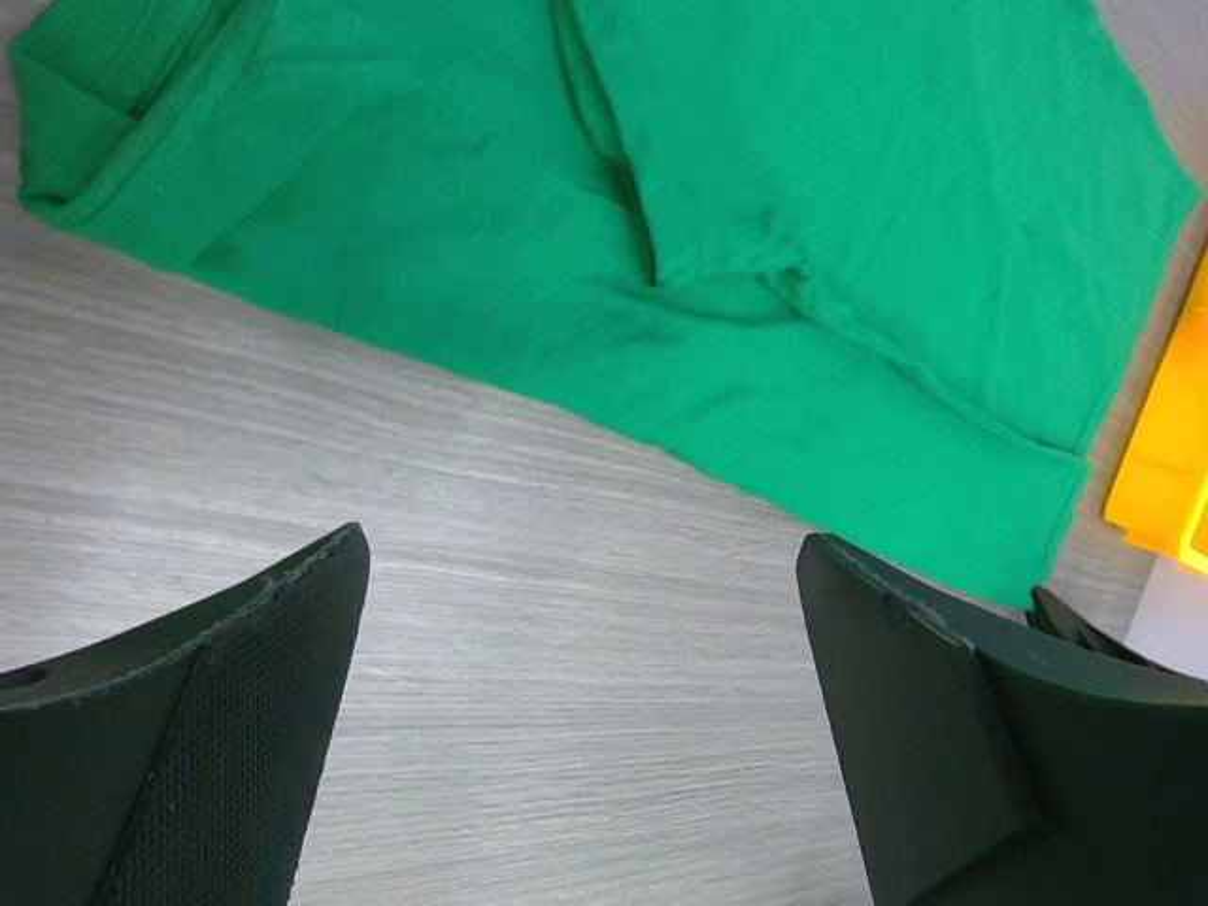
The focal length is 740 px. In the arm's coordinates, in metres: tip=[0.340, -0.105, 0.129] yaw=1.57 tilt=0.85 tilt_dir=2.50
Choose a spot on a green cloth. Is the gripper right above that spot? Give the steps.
Green cloth: pixel (837, 250)
Going straight down, the gripper lands at: (391, 445)
Offset right in the picture ≈ 0.202 m
Offset up in the picture ≈ 0.067 m
Picture right, in the arm's axes = (cos(yaw), sin(yaw)) = (cos(1.57), sin(1.57)) = (0.001, 1.000)
Picture up, in the arm's axes = (-sin(yaw), cos(yaw)) = (-1.000, 0.001)
Move = offset right × picture right + offset up × picture up = 0.202 × (0.001, 1.000) + 0.067 × (-1.000, 0.001) = (-0.067, 0.202) m
Goal = tip + move = (0.340, -0.105) + (-0.067, 0.202) = (0.273, 0.097) m
Length of the move = √((-0.067)² + 0.202²) = 0.213 m
Lined up (within 0.02 m)? 0.213 ≥ 0.02, so no
